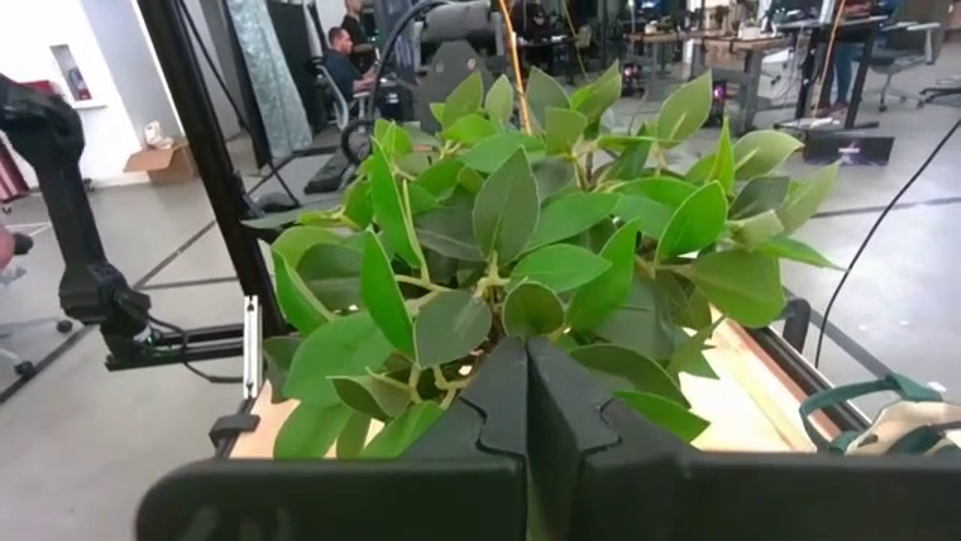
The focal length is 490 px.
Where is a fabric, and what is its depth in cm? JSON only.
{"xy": [272, 80], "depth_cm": 495.6}
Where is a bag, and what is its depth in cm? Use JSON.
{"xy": [916, 427], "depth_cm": 38.2}
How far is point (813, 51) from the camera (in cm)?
399.8
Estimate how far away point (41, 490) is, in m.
1.708
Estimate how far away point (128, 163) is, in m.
5.161
